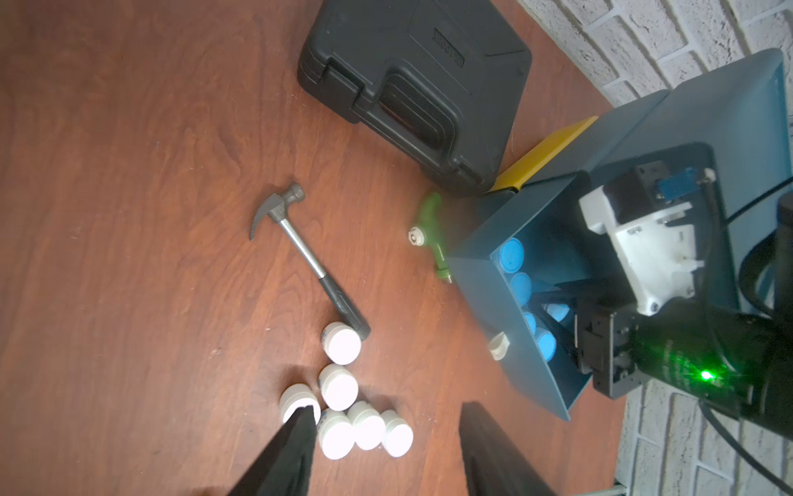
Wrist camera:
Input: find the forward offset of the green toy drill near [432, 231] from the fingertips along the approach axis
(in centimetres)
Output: I'd say 25 centimetres.
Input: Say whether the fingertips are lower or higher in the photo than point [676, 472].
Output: In the photo, the fingertips appear higher than point [676, 472].
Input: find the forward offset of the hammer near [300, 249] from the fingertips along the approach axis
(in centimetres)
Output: I'd say 19 centimetres.
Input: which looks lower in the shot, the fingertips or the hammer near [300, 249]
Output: In the shot, the fingertips appear lower than the hammer near [300, 249].
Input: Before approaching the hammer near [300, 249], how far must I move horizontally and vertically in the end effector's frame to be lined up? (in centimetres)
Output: Move 9 centimetres left and 3 centimetres down.
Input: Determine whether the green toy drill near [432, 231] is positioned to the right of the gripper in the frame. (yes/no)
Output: yes
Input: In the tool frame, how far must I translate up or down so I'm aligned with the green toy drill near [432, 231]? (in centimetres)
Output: It's 4 centimetres down in the gripper's frame.
